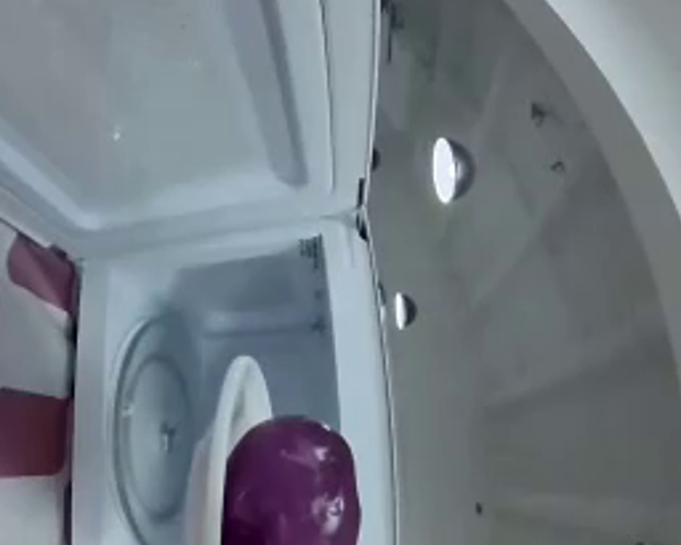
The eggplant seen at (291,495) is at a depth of 10.1 cm.
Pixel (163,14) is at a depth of 14.2 cm.
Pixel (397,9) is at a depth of 489.8 cm.
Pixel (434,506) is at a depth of 503.9 cm.
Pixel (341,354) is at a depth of 27.8 cm.
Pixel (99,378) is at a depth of 25.8 cm.
